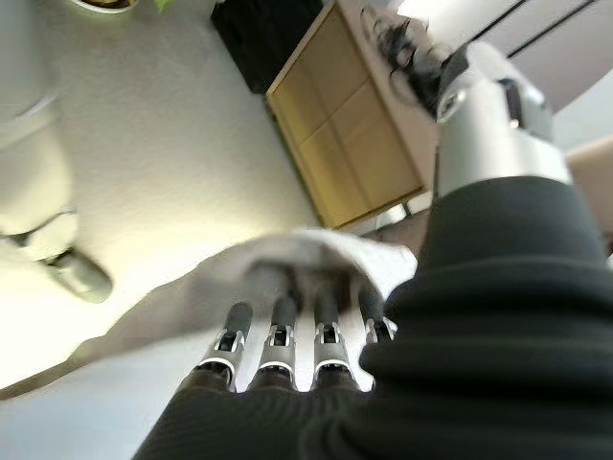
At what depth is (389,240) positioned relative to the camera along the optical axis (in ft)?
2.38

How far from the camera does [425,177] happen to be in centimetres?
62.0

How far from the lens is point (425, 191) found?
61.4cm

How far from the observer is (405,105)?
656 millimetres

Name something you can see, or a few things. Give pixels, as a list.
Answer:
- white cloth (287, 259)

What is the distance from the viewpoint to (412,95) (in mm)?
683

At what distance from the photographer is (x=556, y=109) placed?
2.475ft

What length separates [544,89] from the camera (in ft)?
2.50

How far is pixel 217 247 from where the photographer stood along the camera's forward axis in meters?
0.71
